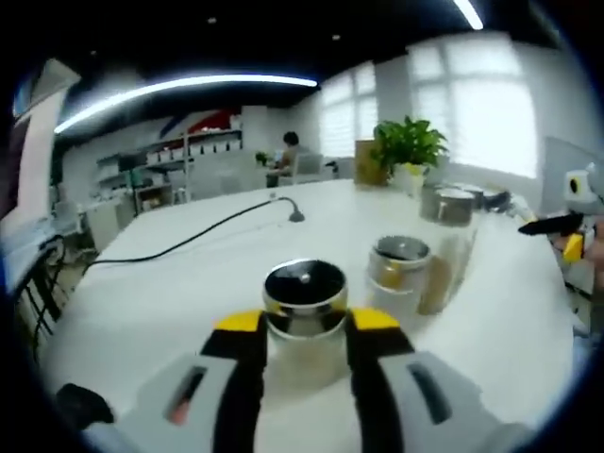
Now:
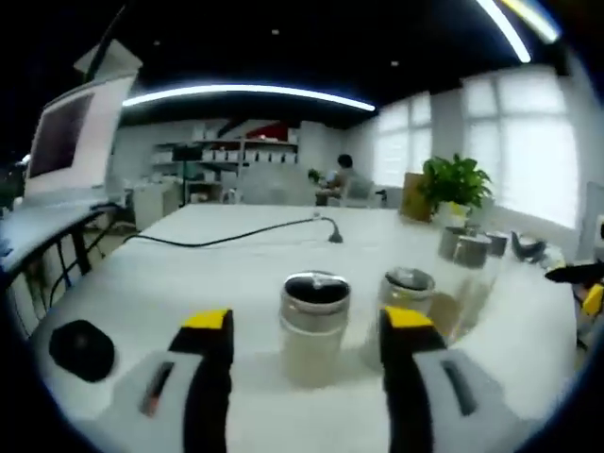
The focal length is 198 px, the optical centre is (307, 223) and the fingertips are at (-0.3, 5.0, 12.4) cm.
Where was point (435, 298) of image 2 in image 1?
[430, 265]
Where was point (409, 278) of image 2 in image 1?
[401, 248]
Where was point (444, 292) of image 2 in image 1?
[434, 255]
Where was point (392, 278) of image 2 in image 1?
[381, 250]
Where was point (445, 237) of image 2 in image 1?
[426, 197]
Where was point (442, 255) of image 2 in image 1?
[424, 216]
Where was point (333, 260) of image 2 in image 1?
[301, 241]
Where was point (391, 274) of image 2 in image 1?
[379, 245]
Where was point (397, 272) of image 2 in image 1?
[386, 242]
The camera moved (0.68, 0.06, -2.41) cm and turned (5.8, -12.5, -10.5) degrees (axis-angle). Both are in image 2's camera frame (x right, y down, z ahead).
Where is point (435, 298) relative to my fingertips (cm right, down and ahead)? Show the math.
In image 1: (430, 265)
Lens distortion: too large to triangulate
Estimated depth ≈ 14.7 cm
Right of the camera ≈ 12.0 cm
Down from the camera ≈ 7.0 cm
From the fingertips = (right, down, depth) - fingertips = (12.0, 7.0, 14.7) - (-0.3, 5.0, 12.4) = (12.3, 2.0, 2.3) cm
Between the fingers? no
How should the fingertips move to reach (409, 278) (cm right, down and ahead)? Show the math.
In image 1: (401, 248)
Lens distortion: too large to triangulate
Estimated depth ≈ 13.0 cm
Right of the camera ≈ 7.6 cm
Down from the camera ≈ 4.1 cm
From the fingertips = (right, down, depth) - fingertips = (7.6, 4.1, 13.0) - (-0.3, 5.0, 12.4) = (7.9, -0.9, 0.6) cm
Between the fingers? no
